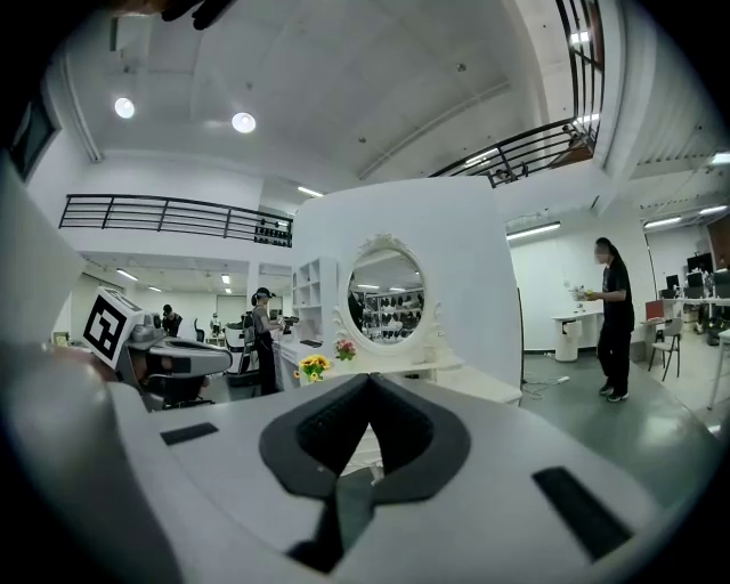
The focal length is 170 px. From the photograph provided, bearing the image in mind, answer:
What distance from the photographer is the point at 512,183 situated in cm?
205.7

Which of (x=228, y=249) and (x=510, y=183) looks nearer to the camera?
(x=510, y=183)

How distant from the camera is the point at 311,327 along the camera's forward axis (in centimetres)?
226.5

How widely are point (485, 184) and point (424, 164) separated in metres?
5.209

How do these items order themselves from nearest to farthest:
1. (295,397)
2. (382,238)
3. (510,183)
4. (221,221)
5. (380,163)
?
(295,397), (382,238), (510,183), (221,221), (380,163)

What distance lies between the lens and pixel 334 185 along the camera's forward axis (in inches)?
200.58

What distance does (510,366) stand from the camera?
82.3cm

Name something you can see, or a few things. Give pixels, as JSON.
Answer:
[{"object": "mirror", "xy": [387, 298]}]

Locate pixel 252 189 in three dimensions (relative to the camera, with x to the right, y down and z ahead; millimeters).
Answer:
(-2975, -2579, 3577)

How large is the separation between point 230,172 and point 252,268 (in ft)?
9.118

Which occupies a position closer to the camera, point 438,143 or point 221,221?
point 221,221

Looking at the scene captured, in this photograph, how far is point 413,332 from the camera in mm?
961

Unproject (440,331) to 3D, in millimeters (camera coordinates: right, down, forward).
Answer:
(413, 236, 926)

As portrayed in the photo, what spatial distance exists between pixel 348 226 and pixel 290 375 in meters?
2.050

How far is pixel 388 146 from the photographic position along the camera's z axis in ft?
14.036

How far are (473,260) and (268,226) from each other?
4.442 m

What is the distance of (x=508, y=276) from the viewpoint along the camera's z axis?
2.940ft

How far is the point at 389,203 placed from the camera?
5.204 feet
